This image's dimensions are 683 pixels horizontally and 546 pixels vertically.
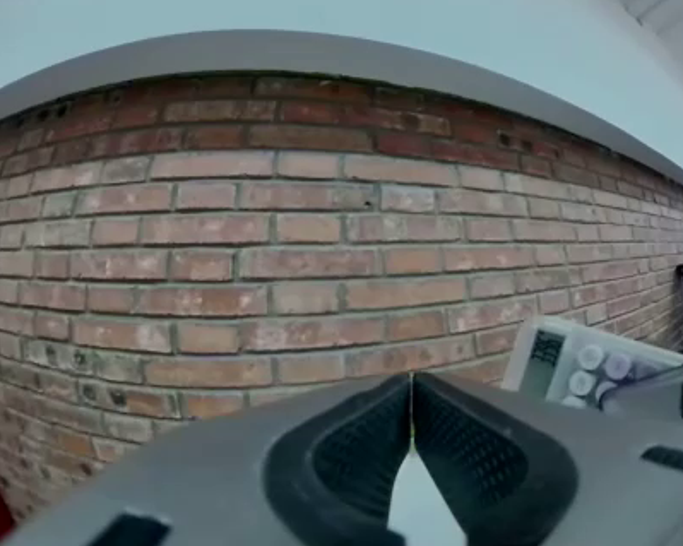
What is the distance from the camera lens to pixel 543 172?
0.474 metres

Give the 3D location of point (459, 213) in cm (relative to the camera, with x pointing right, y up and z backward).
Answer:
(22.4, 11.6, -45.1)

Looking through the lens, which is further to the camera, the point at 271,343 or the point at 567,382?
the point at 271,343

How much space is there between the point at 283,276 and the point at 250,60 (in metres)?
0.369

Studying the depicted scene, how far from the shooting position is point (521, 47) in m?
0.340

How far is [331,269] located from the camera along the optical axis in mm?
428

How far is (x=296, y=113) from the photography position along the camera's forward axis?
43.5cm

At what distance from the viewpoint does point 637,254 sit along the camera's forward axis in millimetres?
498

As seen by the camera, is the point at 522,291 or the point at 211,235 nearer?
the point at 211,235

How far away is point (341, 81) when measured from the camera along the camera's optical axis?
44.2cm

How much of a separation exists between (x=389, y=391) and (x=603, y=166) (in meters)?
0.954

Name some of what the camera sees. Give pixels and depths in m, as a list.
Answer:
- calculator (586, 365): 0.117 m

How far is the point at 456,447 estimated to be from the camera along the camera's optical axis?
7.1cm

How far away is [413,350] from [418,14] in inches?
24.05

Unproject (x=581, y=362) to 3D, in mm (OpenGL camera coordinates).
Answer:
(153, -65, -121)

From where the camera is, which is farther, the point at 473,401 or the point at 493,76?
the point at 493,76

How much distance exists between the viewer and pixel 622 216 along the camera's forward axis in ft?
1.634

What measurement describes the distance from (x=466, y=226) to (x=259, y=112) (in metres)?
0.448
